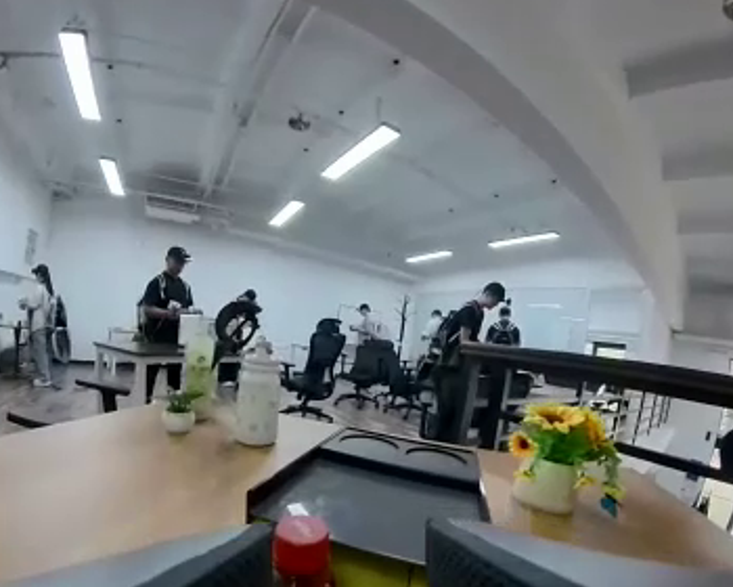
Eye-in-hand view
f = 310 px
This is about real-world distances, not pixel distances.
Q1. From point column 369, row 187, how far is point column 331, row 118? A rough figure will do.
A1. 5 feet

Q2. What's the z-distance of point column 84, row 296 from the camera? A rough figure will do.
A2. 12 feet

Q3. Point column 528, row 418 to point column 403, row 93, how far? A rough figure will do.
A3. 12 feet

